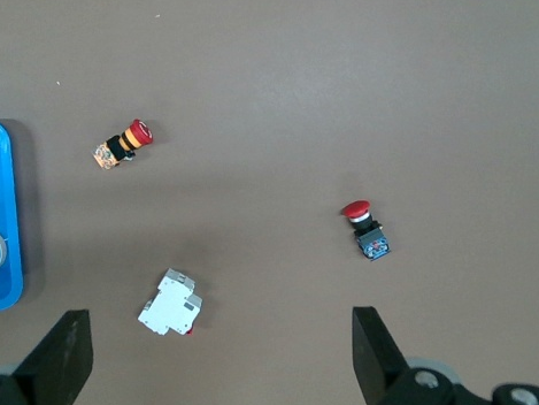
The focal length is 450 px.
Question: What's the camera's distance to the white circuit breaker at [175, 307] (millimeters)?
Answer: Estimated at 607 mm.

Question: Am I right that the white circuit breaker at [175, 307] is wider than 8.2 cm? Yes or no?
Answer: No

